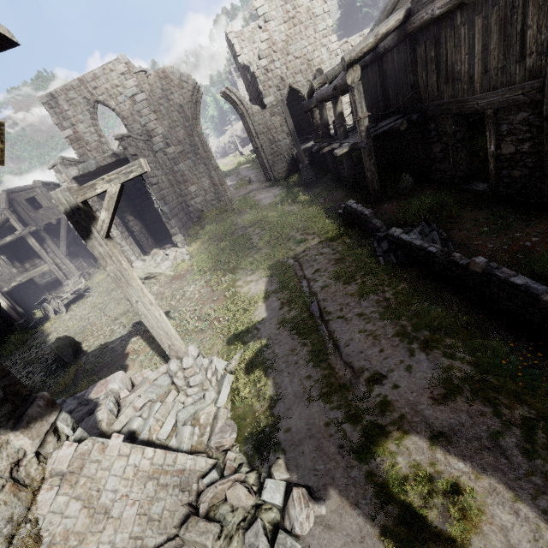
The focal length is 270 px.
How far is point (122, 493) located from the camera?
147 inches

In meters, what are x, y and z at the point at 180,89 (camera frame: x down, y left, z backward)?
(-12.24, 6.22, -18.17)

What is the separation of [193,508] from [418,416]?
11.6 feet

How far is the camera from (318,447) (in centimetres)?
415

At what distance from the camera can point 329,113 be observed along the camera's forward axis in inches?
787

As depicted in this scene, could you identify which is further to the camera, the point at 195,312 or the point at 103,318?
the point at 103,318

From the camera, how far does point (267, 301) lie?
8055 mm

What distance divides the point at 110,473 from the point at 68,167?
616 inches

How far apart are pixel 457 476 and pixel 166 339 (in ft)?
16.1

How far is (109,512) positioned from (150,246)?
17840mm

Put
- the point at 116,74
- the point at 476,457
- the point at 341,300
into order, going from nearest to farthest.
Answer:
the point at 476,457, the point at 341,300, the point at 116,74

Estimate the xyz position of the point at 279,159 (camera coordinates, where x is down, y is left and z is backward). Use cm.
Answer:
(-862, -42, -2067)

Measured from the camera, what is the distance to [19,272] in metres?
20.7

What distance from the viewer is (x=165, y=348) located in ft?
17.8

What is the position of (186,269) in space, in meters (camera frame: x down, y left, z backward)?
(-0.23, 4.25, -13.28)

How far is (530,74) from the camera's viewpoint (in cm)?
601

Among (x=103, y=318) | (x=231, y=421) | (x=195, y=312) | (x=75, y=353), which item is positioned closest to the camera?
(x=231, y=421)

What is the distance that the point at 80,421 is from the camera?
18.1ft

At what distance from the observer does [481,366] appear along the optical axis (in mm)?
4156

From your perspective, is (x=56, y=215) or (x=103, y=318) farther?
(x=56, y=215)

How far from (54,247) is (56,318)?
29.1 ft

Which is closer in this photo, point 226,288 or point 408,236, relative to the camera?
point 408,236

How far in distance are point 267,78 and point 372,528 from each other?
73.9 feet
